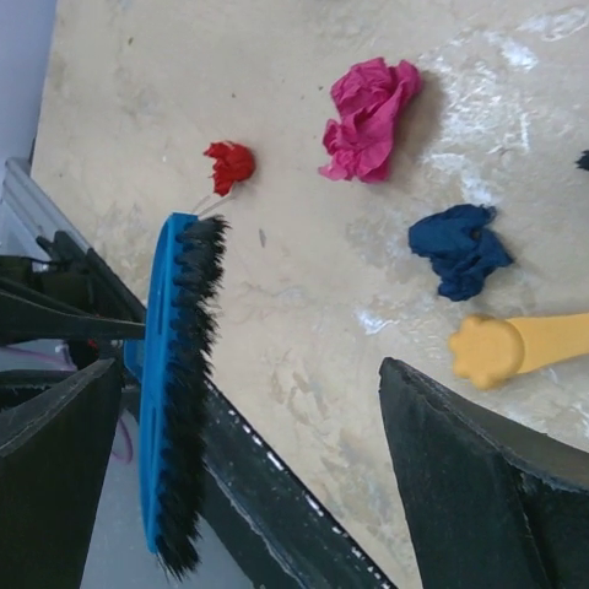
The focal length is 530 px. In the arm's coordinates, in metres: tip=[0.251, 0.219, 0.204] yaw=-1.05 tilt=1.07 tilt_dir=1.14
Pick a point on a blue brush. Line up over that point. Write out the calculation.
Blue brush: at (167, 365)
Where the gripper would land: (500, 348)
Error right in the picture ≈ -0.025 m
Error up in the picture ≈ 0.007 m (measured parallel to the ground, though from here the point appears below the landing spot)
Picture right, in the arm's axes = (cos(yaw), sin(yaw)) = (cos(-1.05), sin(-1.05)) = (0.498, -0.867)
Picture up, in the arm's axes = (-sin(yaw), cos(yaw)) = (0.867, 0.498)
Move = error right · picture right + error up · picture up = -0.025 · (0.498, -0.867) + 0.007 · (0.867, 0.498) = (-0.006, 0.025) m
New position = tip + move = (0.251, 0.219) + (-0.006, 0.025) = (0.245, 0.244) m
Distance to move = √((-0.006)² + 0.025²) = 0.026 m
Lined up to begin with (within 0.02 m)? 0.026 ≥ 0.02, so no
